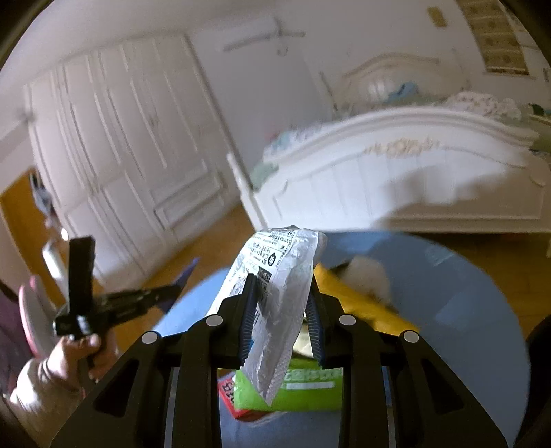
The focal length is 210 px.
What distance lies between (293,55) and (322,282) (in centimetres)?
319.8

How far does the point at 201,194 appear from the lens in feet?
7.525

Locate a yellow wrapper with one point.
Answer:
(348,300)

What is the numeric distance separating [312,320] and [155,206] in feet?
7.138

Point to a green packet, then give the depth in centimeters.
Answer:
(303, 390), 15.4 centimeters

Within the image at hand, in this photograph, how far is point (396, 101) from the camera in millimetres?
1850

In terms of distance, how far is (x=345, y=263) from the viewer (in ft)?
0.839

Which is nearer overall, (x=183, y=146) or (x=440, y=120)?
(x=440, y=120)

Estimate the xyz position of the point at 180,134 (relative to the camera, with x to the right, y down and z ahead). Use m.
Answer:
(-1.048, -0.994, 2.056)

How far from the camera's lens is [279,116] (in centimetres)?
263.4

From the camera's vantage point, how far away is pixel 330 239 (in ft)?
1.329

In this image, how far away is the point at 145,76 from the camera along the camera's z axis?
63.85 inches

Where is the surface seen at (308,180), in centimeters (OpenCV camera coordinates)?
(16.6, -22.1, 106.8)

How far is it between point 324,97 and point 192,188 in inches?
83.58

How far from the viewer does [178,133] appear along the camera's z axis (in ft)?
6.683

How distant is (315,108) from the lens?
2.647 metres

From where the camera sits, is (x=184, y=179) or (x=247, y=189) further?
(x=184, y=179)

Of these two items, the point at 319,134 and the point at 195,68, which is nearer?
the point at 319,134

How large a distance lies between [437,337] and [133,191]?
2212 mm
